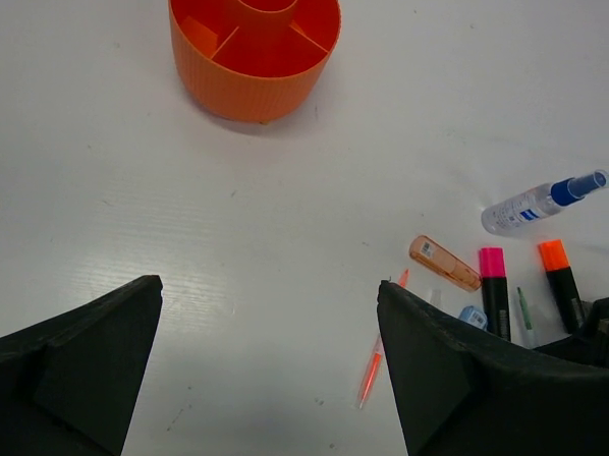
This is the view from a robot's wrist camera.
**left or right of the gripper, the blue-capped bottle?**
Right.

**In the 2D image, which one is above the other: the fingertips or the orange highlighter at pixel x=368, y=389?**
The fingertips.

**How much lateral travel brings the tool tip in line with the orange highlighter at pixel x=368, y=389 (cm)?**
Right: 8.6 centimeters.

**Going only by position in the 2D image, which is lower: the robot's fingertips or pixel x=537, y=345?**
Pixel x=537, y=345.

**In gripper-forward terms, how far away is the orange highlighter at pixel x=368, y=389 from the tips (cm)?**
5.2 centimeters.

